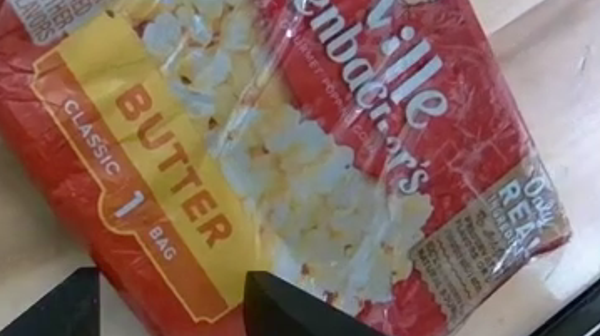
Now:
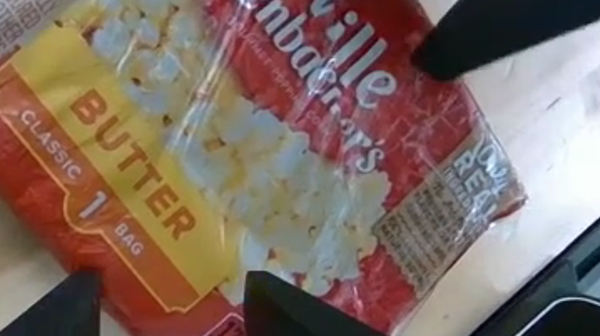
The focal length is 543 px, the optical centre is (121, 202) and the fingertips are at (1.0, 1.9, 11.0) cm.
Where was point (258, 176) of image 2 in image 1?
[299, 188]
